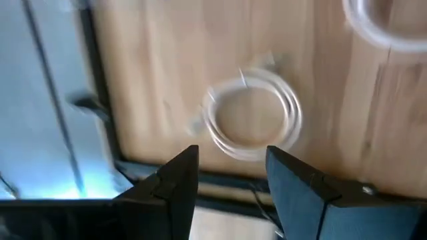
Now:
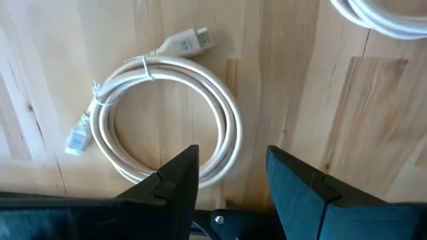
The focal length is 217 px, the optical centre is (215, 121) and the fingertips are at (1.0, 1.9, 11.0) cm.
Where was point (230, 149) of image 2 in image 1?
[294, 130]
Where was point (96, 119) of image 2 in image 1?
[208, 112]
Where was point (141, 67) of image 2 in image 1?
[240, 79]
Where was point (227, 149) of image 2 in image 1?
[292, 129]
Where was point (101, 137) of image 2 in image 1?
[211, 124]
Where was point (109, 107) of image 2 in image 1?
[217, 105]
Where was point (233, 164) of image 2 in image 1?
[296, 140]
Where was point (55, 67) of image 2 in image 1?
[186, 79]
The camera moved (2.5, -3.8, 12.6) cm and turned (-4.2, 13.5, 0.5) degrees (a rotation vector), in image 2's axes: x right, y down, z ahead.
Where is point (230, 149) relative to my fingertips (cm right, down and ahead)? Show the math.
In image 1: (294, 130)
Lens distortion: small
With the camera's turn undone = (294, 130) rotated by (4.2, -13.5, -0.5) degrees = (240, 114)
Disparity in y = 114 - 149 = -35 px
Pixels from centre = 114 - 121 = -7 px
Depth = (focal length × move down - pixels from centre × move ahead) / disparity = (217 × (-3.8) - (-7) × 12.6) / (-35) = (-824.6 - (-88.2)) / (-35) = -736.4 / (-35) = 21.0 cm
Right of the camera = (x - centre x) × depth / focal length = (230 - 215) × 21.0 / 217 = 1.5 cm
Down from the camera = (y - centre y) × depth / focal length = (149 - 121) × 21.0 / 217 = 2.7 cm
From the fingertips = (right, down, depth) - fingertips = (1.5, 2.7, 21.0) - (1.0, 1.9, 11.0) = (0.5, 0.8, 10.0) cm
Between the fingers? no
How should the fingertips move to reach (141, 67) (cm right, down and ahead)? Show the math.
In image 1: (240, 79)
Lens distortion: small
With the camera's turn undone = (240, 79) rotated by (4.2, -13.5, -0.5) degrees = (188, 62)
Disparity in x = 188 - 141 = 47 px
Pixels from centre = 188 - 215 = -27 px
Depth = (focal length × move right - pixels from centre × move ahead) / disparity = (217 × 2.5 - (-27) × 12.6) / 47 = (542.5 - (-340.2)) / 47 = 882.7 / 47 = 18.8 cm
Right of the camera = (x - centre x) × depth / focal length = (141 - 215) × 18.8 / 217 = -6.4 cm
Down from the camera = (y - centre y) × depth / focal length = (67 - 121) × 18.8 / 217 = -4.7 cm
From the fingertips = (right, down, depth) - fingertips = (-6.4, -4.7, 18.8) - (1.0, 1.9, 11.0) = (-7.4, -6.6, 7.8) cm
Between the fingers? no
